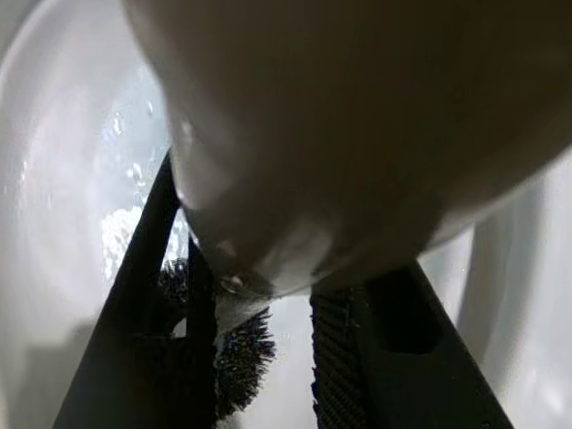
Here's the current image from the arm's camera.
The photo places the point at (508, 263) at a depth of 338 millimetres.
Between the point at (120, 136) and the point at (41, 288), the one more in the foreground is the point at (41, 288).
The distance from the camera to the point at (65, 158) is 373 millimetres.
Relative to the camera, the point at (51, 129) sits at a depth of 358 millimetres.
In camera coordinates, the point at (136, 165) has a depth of 428 millimetres.
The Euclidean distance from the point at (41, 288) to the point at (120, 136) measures 122 millimetres.
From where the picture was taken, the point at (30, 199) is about 345 millimetres away.
